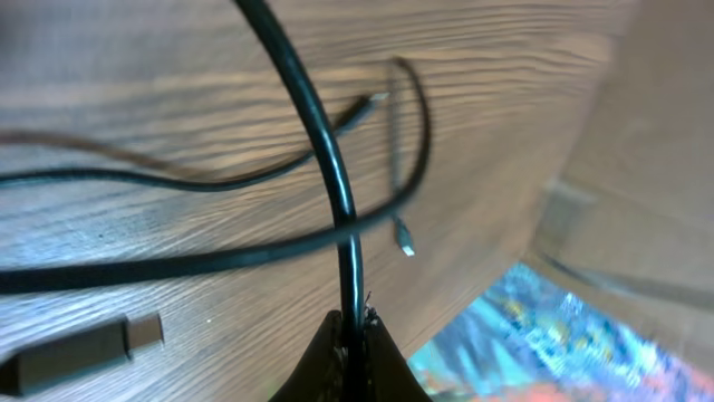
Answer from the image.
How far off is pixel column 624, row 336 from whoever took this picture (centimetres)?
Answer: About 66.2 cm
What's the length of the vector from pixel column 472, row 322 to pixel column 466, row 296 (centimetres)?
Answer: About 39.7 cm
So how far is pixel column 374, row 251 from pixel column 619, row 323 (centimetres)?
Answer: About 60.9 cm
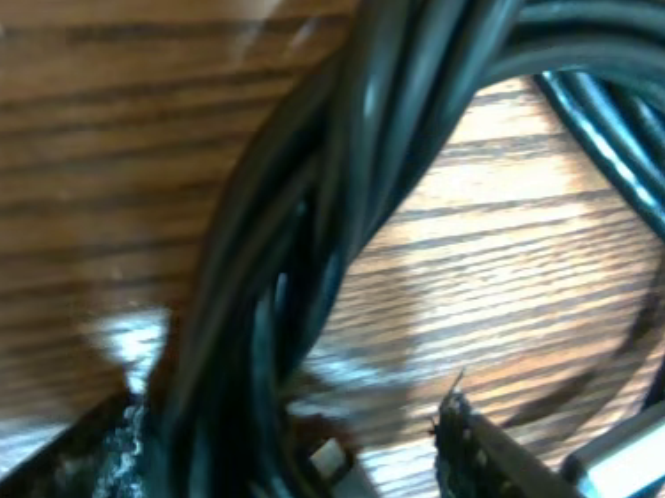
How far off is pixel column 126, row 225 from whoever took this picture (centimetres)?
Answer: About 8.0 cm
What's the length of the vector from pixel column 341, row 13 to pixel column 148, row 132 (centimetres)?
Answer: About 3.0 cm
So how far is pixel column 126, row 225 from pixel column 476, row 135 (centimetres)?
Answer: About 5.5 cm
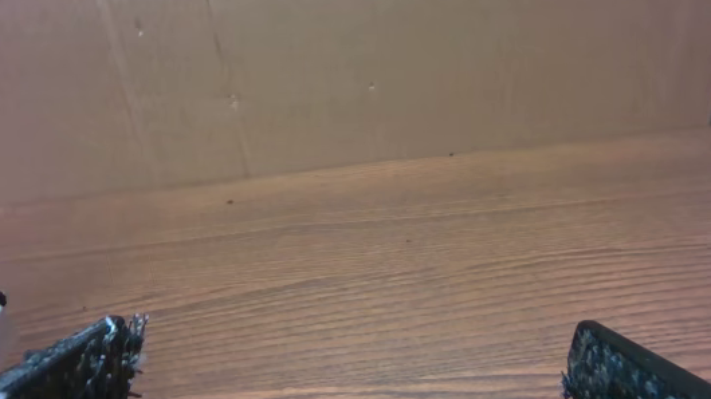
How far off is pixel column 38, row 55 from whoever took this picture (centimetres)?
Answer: About 58.0 cm
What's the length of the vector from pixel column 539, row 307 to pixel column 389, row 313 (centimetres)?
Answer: About 11.9 cm
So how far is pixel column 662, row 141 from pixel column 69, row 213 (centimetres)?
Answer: About 83.7 cm
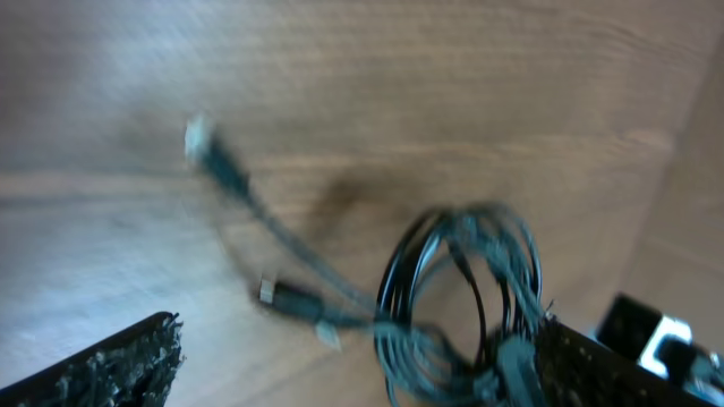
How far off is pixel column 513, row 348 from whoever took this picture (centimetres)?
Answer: About 22.9 cm
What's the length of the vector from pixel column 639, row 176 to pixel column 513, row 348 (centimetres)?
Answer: About 55.5 cm
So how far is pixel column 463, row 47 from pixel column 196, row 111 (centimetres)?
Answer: About 20.3 cm
